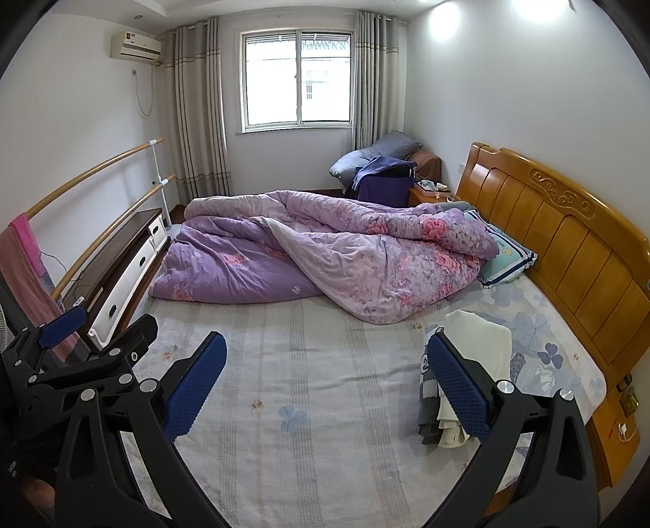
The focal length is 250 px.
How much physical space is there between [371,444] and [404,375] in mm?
246

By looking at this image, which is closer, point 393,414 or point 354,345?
point 393,414

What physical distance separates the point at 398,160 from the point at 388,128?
3.846 ft

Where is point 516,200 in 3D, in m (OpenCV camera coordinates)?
(1.329, -0.465, 1.272)

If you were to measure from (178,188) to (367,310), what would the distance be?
137.90 inches

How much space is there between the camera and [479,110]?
1572 millimetres

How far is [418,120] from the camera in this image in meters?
2.735

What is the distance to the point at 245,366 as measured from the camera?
69.9cm

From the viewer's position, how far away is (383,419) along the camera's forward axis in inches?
21.63

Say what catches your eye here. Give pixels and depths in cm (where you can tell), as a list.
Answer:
- wooden headboard [569, 240]
- pillow [504, 260]: 108.8 cm

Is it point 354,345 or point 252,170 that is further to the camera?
point 252,170

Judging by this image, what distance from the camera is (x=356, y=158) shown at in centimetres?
284.4

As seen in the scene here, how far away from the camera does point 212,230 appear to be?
4.173 feet

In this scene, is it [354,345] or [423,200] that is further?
[423,200]

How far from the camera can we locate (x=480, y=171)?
1.648m

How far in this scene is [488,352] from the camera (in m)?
0.541

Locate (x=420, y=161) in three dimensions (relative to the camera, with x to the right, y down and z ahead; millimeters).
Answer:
(1099, -1224, 2491)

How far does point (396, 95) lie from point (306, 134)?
1.498 m
